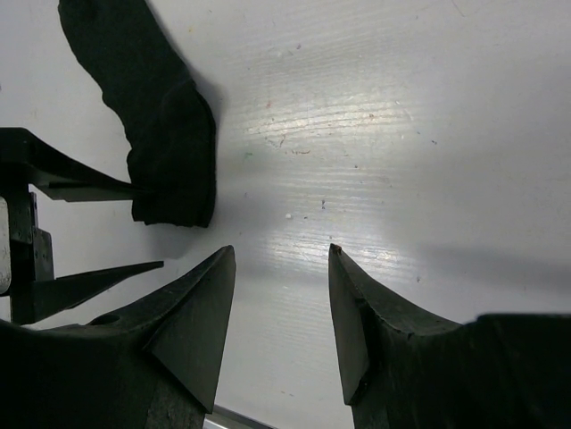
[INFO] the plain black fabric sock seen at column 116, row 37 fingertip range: 11 inches.
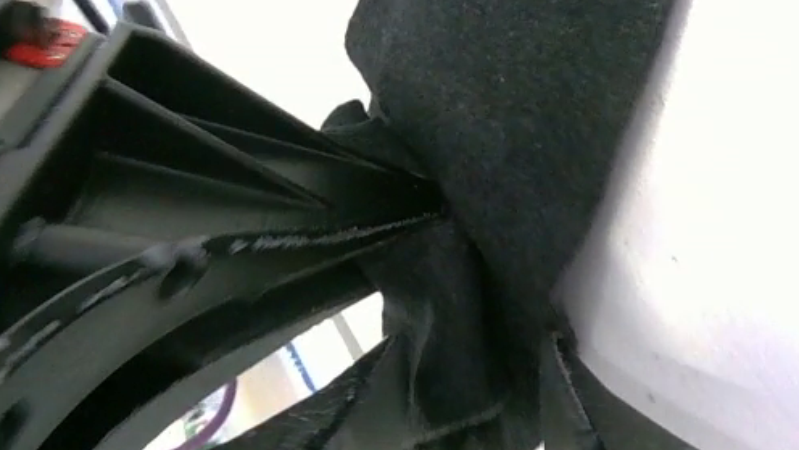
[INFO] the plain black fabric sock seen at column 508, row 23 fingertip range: 3 inches.
